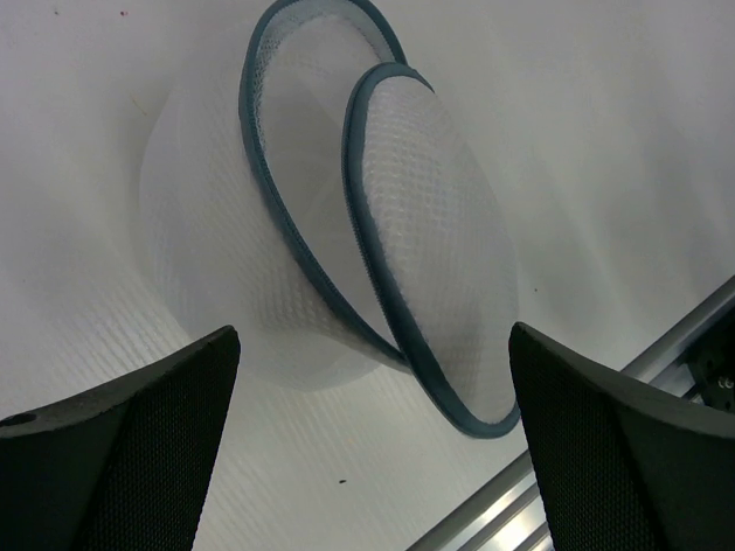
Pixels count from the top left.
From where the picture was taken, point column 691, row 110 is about 35 centimeters away.
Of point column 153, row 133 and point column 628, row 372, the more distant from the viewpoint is point column 628, row 372.
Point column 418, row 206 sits 15 centimeters from the camera.
